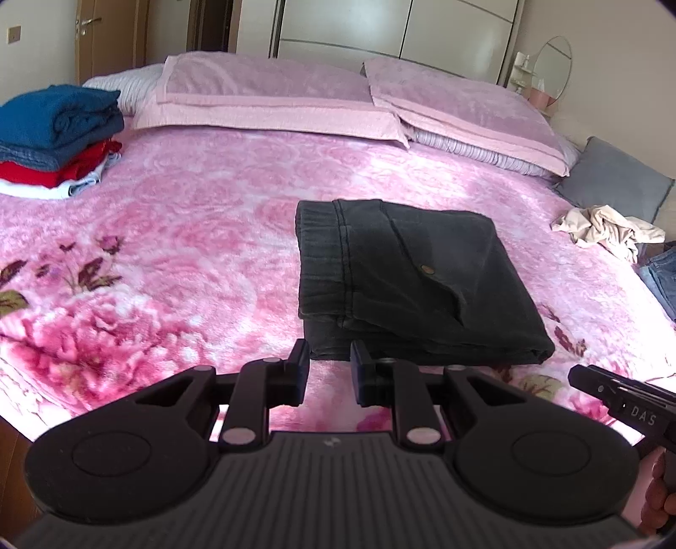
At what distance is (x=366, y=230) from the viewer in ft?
1.108

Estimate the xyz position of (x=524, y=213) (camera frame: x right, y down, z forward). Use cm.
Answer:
(50.8, -14.3, 70.2)

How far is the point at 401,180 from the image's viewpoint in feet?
2.262

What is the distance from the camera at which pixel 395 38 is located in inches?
73.17

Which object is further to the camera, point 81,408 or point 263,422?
point 81,408

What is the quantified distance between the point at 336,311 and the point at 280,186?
36.7cm

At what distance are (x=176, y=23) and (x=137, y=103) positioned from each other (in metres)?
3.151

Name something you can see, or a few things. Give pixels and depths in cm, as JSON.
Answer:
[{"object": "dark trousers", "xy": [405, 270], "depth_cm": 30.6}]

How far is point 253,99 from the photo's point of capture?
0.714 m

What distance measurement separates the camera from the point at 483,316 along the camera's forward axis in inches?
11.43

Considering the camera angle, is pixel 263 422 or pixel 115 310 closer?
pixel 263 422

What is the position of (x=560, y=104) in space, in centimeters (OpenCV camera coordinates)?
(145.8, -103.7, 138.1)

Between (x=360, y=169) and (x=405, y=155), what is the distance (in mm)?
203

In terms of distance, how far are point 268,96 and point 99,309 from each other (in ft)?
2.230

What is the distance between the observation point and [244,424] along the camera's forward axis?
63 millimetres

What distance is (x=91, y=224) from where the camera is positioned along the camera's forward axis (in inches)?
14.53

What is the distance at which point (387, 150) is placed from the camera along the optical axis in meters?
0.817

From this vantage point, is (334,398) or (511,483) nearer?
(511,483)
